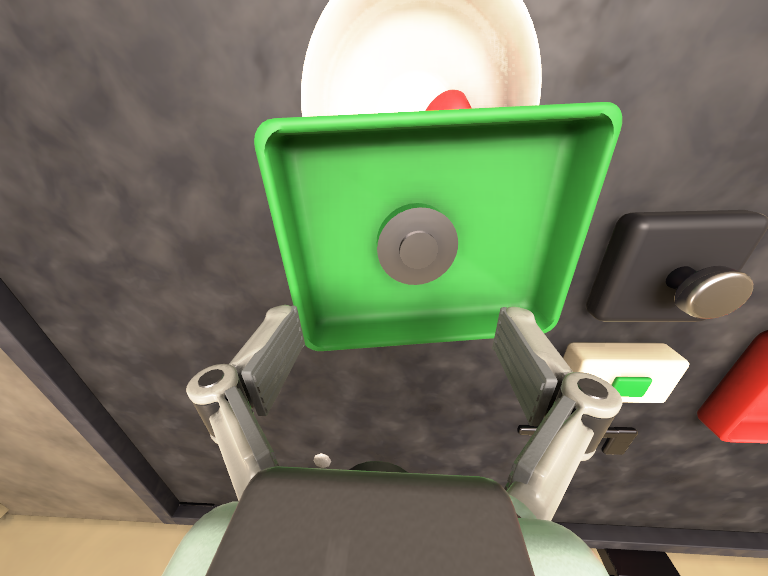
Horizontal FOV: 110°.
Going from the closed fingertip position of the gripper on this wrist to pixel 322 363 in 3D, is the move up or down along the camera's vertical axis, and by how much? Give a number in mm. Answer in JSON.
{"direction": "down", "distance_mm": 74}

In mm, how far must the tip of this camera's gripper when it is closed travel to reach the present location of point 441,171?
98

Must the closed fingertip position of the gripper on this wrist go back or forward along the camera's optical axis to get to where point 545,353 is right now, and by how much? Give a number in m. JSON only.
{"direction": "back", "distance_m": 0.039}

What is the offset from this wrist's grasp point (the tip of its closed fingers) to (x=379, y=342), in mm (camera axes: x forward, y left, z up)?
(54, 9, -19)

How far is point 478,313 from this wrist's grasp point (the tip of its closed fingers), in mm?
102

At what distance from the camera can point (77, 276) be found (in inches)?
11.46

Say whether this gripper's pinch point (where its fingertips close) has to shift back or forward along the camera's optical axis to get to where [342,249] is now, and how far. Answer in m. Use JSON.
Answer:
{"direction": "forward", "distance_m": 0.048}

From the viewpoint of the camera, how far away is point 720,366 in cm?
29.9

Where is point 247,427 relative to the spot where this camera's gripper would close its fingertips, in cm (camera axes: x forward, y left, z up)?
(-5.9, 4.4, -2.0)

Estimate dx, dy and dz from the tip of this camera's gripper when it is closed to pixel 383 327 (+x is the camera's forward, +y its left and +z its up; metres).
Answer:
(0.067, 0.007, -0.011)

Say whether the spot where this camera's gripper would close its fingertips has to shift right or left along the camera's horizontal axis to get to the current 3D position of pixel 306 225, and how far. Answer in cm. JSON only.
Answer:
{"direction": "left", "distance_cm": 5.6}

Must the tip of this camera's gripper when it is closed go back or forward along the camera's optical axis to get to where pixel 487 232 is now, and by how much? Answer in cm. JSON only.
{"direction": "forward", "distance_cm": 4.9}

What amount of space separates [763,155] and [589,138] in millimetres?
184

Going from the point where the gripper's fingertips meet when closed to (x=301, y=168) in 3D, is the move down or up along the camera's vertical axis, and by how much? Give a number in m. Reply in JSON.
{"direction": "up", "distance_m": 0.089}

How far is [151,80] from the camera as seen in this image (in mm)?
202

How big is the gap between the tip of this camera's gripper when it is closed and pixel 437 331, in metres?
0.069

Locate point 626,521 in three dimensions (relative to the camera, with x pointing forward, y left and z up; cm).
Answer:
(47.2, -42.4, -40.8)

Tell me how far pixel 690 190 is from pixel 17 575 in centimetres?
280.0

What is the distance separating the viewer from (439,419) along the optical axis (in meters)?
0.370

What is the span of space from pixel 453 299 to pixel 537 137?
4.52 inches
